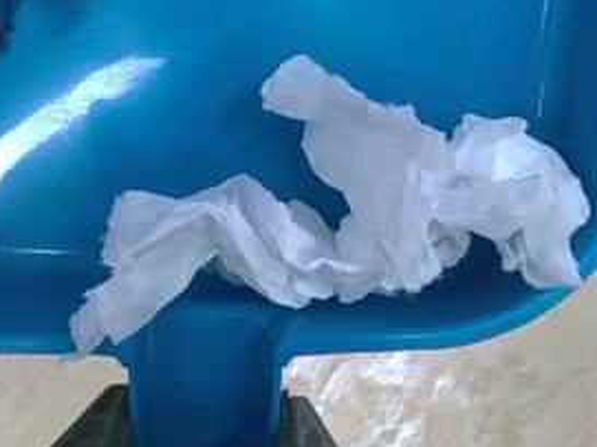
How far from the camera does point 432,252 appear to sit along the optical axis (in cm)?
12.4

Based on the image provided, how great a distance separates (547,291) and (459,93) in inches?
1.30

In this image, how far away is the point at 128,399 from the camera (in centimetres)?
12.4

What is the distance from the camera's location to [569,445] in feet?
1.550

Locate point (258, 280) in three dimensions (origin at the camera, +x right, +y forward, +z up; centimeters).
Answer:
(-0.5, 12.5, -0.8)

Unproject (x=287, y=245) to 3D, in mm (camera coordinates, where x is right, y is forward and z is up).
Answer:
(-2, 125, -3)

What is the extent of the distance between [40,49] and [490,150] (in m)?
0.066

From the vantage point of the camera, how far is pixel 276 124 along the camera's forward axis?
0.461 feet

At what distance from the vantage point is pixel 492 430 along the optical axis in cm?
46.4

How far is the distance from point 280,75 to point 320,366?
32.1 cm

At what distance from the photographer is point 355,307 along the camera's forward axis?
0.430 ft

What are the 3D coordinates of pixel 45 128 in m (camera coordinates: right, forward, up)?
(-0.038, 0.139, 0.014)

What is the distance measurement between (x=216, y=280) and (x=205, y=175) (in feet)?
0.059

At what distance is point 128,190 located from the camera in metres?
0.133

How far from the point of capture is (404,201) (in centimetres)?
12.1

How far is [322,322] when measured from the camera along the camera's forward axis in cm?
12.8
